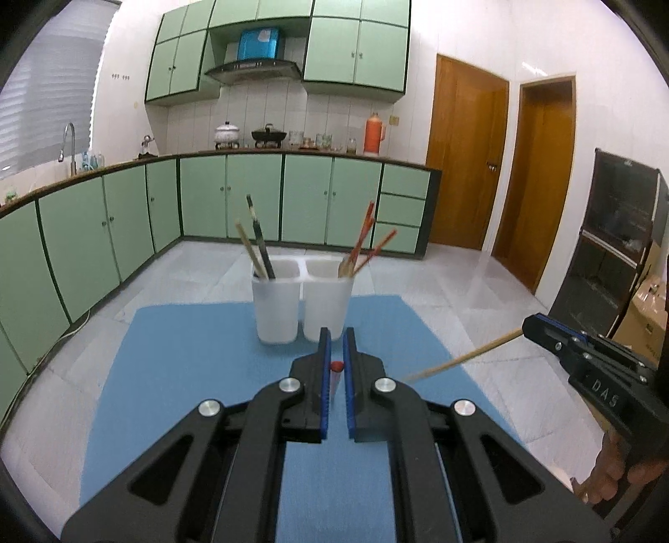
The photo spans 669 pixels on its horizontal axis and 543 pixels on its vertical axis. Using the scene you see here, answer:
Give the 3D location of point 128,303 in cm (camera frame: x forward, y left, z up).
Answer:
(111.9, 120.5, -16.8)

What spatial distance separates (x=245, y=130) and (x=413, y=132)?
1579 millimetres

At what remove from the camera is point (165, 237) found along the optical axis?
1.720 metres

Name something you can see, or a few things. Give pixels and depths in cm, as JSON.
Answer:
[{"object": "table", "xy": [188, 376], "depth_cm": 29.8}]

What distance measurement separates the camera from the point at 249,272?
1.622 m

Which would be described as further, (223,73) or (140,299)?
(223,73)

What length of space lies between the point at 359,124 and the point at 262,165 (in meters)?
0.994

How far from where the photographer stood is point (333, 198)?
1848mm

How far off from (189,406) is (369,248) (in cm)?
186.9

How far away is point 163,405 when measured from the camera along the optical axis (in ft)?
0.802

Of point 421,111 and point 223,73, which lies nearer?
point 223,73

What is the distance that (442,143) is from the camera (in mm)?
2100

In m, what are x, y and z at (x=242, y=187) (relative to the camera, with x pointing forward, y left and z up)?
(1.810, 0.723, 0.670)

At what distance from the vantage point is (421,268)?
1937 mm

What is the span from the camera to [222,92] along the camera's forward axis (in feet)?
6.077

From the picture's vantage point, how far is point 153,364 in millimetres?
298

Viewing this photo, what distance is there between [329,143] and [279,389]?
198.1 cm

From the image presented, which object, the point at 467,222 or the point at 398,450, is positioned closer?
the point at 398,450
